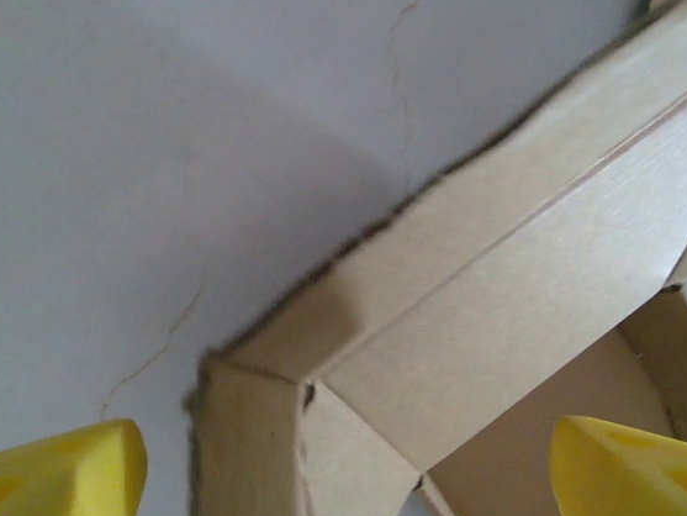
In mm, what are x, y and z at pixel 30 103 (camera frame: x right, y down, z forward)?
(-139, -69, 213)

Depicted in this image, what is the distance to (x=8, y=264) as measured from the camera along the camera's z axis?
0.21 meters

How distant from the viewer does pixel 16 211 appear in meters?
0.21

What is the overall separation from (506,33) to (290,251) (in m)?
0.19

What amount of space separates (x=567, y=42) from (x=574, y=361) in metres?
0.20

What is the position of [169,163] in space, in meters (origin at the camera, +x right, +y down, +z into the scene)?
(-0.083, -0.045, 0.231)

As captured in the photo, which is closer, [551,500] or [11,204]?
[11,204]

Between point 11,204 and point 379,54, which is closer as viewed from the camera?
point 11,204

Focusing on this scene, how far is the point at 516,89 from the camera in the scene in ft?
0.96

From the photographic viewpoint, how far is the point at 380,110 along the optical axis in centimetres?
26.6

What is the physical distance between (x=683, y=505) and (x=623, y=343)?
0.29 metres

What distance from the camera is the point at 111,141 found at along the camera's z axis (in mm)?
223

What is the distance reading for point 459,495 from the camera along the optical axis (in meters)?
0.28

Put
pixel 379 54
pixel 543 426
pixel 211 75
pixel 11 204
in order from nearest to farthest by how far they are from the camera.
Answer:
pixel 11 204 < pixel 211 75 < pixel 379 54 < pixel 543 426

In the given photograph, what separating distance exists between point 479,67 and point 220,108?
0.503ft

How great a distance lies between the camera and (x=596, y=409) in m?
0.30

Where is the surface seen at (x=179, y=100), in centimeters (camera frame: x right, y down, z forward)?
(-7.9, -7.6, 23.3)

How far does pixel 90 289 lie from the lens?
0.22 m

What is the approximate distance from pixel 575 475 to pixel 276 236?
0.18 meters

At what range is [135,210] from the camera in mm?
226

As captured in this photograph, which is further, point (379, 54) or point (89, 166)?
point (379, 54)

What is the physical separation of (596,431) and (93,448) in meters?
0.08

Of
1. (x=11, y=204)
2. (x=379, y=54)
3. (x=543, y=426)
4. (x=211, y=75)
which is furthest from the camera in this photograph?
(x=543, y=426)
